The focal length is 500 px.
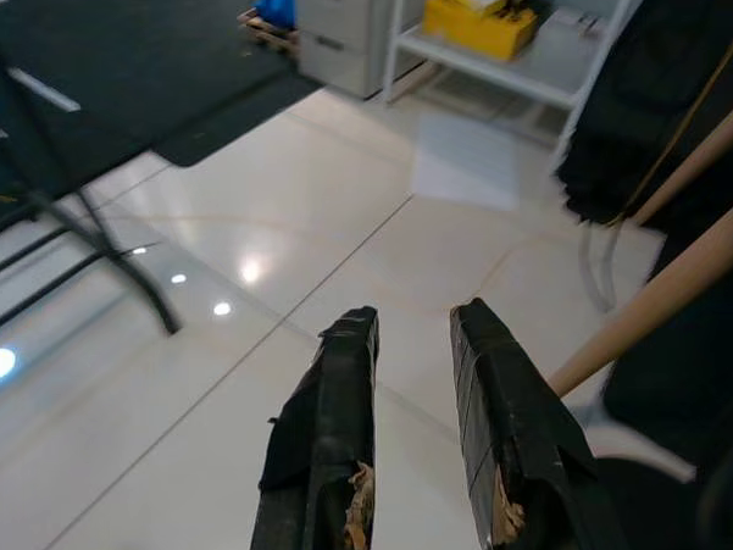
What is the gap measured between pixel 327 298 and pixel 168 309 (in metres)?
0.299

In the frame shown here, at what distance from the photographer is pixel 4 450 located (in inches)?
31.08

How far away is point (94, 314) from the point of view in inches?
36.92

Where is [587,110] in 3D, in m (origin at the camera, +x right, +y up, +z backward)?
(0.504, 0.376, -1.115)

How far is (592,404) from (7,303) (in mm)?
1108

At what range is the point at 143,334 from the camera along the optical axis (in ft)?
3.017

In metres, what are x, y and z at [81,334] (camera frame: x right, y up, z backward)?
(-0.529, -0.110, -0.910)

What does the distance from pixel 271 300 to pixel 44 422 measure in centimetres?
43.0

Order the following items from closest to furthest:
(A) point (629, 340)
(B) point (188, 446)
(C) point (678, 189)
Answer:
(A) point (629, 340) < (B) point (188, 446) < (C) point (678, 189)

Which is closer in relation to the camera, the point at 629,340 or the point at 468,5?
the point at 629,340

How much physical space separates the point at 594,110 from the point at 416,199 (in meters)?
0.447

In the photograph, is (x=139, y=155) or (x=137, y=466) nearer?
(x=137, y=466)

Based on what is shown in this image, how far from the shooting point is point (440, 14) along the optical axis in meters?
1.270

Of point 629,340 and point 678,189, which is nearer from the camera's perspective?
point 629,340

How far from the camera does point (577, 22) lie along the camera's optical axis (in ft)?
4.026

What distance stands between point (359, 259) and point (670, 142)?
700 millimetres

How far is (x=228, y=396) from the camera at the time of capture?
2.822ft

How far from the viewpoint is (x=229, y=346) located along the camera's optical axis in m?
0.917

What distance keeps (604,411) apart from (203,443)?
69.5cm

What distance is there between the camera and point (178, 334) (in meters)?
0.925

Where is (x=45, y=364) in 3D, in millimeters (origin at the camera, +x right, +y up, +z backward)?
(-570, -158, -873)

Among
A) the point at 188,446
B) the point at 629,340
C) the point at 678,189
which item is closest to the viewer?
the point at 629,340

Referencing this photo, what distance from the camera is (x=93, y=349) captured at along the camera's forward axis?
0.894 m
